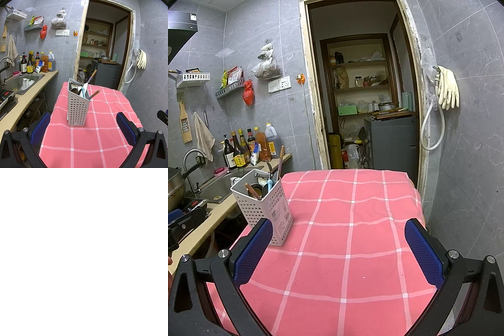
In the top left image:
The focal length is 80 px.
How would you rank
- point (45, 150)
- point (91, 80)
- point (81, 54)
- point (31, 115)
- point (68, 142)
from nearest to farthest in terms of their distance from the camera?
1. point (45, 150)
2. point (68, 142)
3. point (31, 115)
4. point (91, 80)
5. point (81, 54)

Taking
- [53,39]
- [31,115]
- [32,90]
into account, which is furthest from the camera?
[53,39]

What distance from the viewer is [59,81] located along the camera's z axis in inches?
41.59

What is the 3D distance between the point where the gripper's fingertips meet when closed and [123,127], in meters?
0.070

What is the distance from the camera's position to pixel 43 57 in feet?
2.689

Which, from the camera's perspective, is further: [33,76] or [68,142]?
[33,76]

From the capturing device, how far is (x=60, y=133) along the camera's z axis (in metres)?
0.241

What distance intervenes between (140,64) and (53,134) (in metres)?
1.034

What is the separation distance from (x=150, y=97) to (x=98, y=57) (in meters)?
1.756

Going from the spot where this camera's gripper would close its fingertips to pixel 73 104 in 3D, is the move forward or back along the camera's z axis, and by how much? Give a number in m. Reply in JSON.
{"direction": "forward", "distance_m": 0.122}

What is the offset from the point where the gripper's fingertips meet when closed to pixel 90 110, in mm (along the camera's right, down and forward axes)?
(37, 94, 266)

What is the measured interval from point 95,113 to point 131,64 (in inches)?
34.41

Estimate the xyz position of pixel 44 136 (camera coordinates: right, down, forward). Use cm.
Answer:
(-13.9, 18.4, 21.1)

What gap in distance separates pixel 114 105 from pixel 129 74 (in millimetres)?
790

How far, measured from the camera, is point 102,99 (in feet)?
1.660

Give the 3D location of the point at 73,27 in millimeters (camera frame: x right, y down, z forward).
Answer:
(-129, -700, 793)

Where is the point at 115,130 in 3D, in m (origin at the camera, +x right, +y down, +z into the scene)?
(0.142, 0.204, 0.294)

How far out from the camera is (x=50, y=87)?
1.080 metres

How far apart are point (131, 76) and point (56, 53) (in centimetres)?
109.1

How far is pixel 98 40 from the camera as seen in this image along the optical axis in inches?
81.18

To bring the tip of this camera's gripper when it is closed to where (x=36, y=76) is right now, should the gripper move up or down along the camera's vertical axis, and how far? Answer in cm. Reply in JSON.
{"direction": "up", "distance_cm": 13.0}

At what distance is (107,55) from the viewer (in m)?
2.071

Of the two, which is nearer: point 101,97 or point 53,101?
point 101,97

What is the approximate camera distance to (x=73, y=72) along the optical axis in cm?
102.9

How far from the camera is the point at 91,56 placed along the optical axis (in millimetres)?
2150

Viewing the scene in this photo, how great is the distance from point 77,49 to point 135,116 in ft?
2.975

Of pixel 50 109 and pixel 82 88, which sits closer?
pixel 82 88
